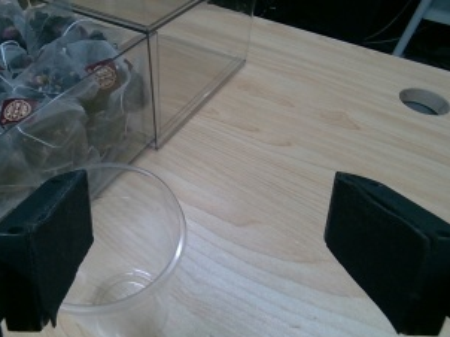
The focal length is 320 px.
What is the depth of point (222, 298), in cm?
20.6
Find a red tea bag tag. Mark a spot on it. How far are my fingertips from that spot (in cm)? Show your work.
Where the fingertips would meet: at (206, 203), depth ≈ 11.2 cm
Red tea bag tag: at (18, 108), depth ≈ 18.3 cm
Ahead = object depth - fingertip depth = 18.3 - 11.2 = 7.1 cm
Right of the fingertips ≈ -10.1 cm
Down from the fingertips ≈ -4.9 cm
Total distance = sqrt(ahead^2 + right^2 + down^2) = sqrt(7.1^2 + (-10.1)^2 + (-4.9)^2) = 13.3 cm
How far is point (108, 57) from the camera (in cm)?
21.6
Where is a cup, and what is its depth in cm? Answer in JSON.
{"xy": [127, 309], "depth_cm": 13.8}
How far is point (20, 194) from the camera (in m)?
0.187
